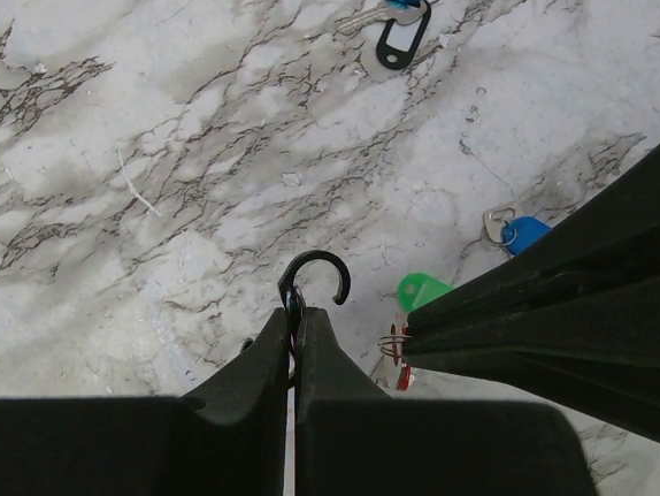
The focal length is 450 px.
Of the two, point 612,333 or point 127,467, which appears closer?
point 127,467

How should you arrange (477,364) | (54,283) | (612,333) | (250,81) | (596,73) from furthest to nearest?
(596,73), (250,81), (54,283), (477,364), (612,333)

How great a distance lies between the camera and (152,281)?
23.0 cm

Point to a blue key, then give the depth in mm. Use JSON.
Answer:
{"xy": [523, 231], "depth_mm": 248}

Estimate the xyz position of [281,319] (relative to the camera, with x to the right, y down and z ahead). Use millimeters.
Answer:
(-14, 21, 129)

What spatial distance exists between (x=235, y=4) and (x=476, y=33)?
14.1 centimetres

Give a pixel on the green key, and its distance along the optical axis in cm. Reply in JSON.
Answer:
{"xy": [421, 291], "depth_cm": 24.0}

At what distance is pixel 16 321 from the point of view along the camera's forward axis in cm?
22.0

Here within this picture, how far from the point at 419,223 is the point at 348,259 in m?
0.044

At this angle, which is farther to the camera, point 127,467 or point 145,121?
point 145,121

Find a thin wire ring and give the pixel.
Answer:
[394, 345]

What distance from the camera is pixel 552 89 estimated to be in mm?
268

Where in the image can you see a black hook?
(344,280)

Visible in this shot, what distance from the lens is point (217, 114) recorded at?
0.246 metres

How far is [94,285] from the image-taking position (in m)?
0.227

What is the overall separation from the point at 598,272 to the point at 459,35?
0.732 ft

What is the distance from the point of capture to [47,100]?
238mm

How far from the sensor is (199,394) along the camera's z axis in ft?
0.255

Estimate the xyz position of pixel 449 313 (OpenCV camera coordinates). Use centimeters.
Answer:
(3.1, 1.7, 11.7)

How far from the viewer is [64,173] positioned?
0.233 metres

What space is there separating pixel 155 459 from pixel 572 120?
0.970 ft
